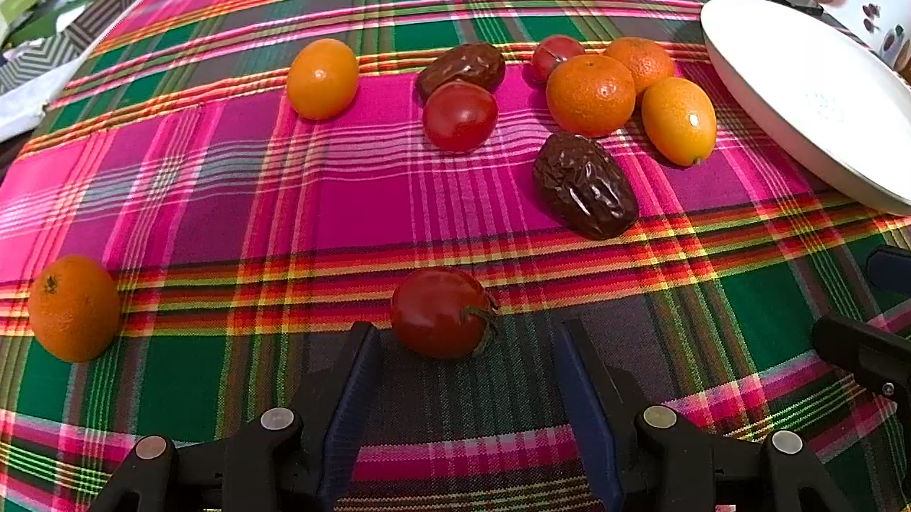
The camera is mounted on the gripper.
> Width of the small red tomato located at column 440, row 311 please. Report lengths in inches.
1.1 inches.
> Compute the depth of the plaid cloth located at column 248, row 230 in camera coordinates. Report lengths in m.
0.154 metres.
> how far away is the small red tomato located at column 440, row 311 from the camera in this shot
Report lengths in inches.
4.4 inches.
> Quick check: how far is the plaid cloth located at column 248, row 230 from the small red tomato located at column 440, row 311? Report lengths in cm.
8.9 centimetres.
